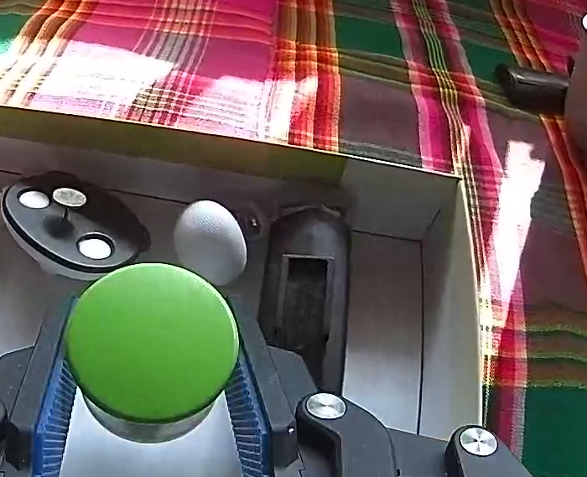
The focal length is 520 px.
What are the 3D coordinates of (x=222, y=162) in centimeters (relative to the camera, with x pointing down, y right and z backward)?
(-2.3, -2.2, -15.6)

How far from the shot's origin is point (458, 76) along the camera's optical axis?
248mm

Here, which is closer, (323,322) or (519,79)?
(323,322)

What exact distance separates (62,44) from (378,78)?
152mm

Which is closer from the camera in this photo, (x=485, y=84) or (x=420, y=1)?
(x=485, y=84)

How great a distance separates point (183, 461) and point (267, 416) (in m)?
0.061

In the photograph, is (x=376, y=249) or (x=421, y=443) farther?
(x=376, y=249)

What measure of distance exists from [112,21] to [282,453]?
231mm

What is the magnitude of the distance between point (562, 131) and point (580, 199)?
0.146 ft

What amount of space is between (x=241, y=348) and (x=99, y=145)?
9.0 centimetres

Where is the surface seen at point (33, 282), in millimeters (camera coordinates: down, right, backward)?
(15, -82, -149)

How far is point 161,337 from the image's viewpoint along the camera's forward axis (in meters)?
0.094

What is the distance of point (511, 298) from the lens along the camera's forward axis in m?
0.178

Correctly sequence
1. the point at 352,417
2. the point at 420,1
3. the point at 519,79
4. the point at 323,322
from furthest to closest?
the point at 420,1 > the point at 519,79 > the point at 323,322 > the point at 352,417

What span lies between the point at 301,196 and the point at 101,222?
6.3 centimetres

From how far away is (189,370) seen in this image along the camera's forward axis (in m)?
0.093

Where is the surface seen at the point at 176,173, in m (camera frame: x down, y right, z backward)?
(-0.021, -0.037, -0.161)

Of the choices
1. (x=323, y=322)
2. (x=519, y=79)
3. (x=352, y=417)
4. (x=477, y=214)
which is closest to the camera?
(x=352, y=417)

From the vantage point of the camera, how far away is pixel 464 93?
239mm

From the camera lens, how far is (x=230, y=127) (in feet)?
0.654

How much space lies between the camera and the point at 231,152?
0.153m

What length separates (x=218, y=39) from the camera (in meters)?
0.235

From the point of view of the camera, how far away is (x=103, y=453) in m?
0.126
